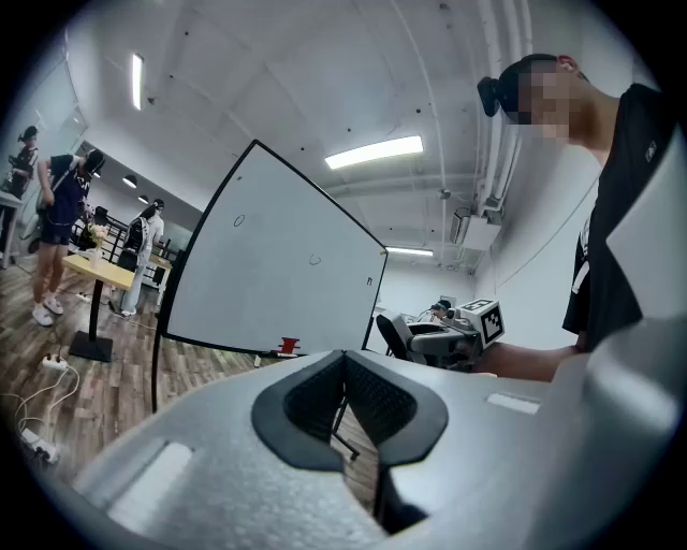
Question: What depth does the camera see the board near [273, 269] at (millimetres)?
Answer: 772 mm

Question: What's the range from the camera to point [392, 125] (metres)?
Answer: 1.946 m

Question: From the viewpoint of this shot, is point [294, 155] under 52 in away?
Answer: no

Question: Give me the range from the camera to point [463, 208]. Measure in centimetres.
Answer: 237.9 cm

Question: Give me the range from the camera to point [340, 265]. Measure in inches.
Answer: 43.2 in

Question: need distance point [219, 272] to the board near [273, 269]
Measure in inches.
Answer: 9.9 in

